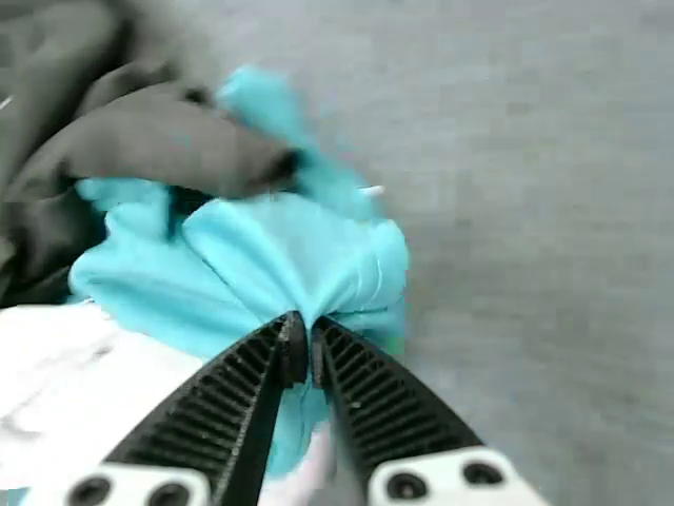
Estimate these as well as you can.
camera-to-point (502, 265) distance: 24 cm
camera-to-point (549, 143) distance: 25 cm
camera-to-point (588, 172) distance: 25 cm
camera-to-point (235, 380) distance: 10 cm
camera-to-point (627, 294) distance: 24 cm
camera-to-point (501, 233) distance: 25 cm
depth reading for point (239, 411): 9 cm
